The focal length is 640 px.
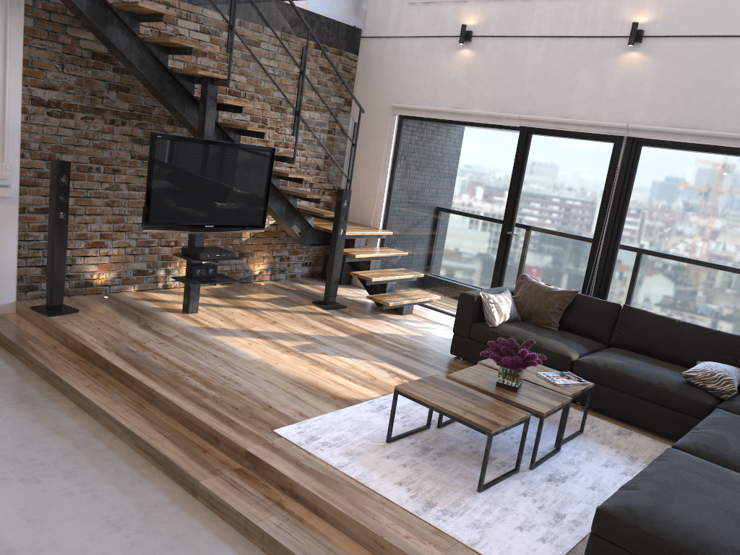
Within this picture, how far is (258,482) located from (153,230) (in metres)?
2.52

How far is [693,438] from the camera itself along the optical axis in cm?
347

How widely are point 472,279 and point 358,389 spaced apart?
270cm

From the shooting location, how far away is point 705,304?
5.32 m

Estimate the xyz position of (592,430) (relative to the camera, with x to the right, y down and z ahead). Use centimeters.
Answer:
(150, 96, 432)

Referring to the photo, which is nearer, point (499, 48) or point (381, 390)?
point (381, 390)

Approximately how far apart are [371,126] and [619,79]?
2.84 m

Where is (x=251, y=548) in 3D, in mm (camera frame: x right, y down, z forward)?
(-536, 1187, 2910)

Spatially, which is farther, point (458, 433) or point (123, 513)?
point (458, 433)

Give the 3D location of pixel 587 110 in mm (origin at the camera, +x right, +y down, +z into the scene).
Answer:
(1960, -1587, 5765)

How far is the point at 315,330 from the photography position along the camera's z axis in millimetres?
5678

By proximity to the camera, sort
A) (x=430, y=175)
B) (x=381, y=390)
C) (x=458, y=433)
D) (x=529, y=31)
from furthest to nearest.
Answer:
(x=430, y=175)
(x=529, y=31)
(x=381, y=390)
(x=458, y=433)

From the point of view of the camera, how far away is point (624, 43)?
5.52m

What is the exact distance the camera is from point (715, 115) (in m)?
5.11

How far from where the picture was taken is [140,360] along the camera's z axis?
440 cm

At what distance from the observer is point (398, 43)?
710 cm

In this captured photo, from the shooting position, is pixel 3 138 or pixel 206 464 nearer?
pixel 206 464

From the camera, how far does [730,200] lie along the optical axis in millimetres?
5150

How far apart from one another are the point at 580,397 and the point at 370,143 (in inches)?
158

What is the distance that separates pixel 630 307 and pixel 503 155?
6.80 feet

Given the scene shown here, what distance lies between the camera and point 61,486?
3.17 meters

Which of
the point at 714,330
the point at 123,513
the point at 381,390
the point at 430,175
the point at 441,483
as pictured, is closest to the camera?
the point at 123,513

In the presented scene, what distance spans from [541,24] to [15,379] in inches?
209
